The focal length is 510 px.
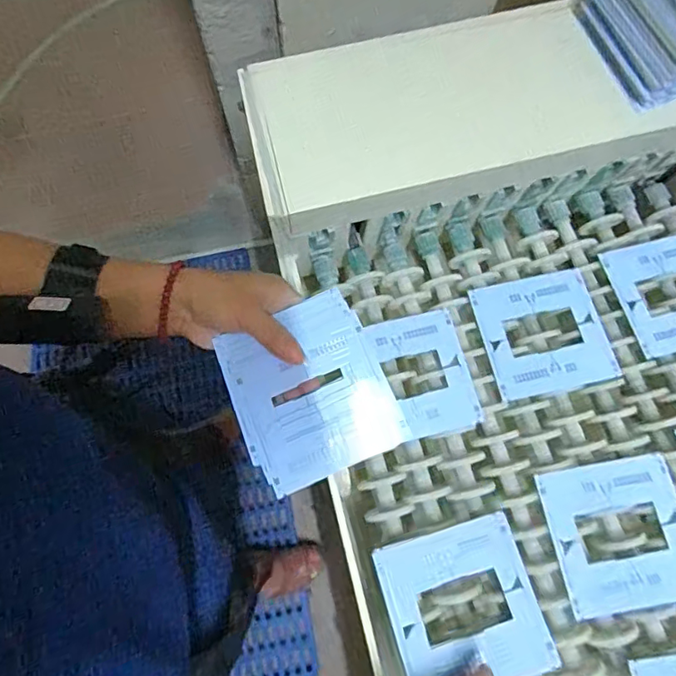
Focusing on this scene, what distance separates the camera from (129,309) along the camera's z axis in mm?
389

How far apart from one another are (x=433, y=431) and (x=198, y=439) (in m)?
1.036

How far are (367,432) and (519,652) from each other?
7.40 inches

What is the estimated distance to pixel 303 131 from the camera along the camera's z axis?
44.2 centimetres

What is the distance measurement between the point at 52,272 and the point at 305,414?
0.716 ft

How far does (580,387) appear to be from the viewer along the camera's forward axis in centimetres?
47.2

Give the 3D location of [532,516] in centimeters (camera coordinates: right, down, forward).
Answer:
(15.5, 13.8, 46.1)

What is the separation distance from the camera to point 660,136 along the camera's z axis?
0.428 meters

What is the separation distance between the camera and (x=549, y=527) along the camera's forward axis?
1.498 ft

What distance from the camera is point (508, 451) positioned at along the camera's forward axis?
47.7cm

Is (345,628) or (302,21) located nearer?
(302,21)

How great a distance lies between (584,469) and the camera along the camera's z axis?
46.3 cm

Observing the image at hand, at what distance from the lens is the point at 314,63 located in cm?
41.8

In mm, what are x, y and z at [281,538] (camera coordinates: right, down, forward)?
(-143, 465, 1346)

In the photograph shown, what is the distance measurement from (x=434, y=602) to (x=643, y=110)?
431 millimetres

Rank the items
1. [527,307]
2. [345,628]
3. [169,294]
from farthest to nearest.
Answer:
[345,628], [527,307], [169,294]

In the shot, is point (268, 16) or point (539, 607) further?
point (268, 16)

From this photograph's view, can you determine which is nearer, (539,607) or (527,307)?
(539,607)

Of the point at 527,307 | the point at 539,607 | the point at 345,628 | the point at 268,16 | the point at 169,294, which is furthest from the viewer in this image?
the point at 345,628

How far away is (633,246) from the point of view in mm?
497

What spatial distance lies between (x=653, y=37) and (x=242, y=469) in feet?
4.097

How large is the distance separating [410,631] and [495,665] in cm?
6.2

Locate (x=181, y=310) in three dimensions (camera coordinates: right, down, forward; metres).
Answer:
(-0.124, -0.023, 0.397)
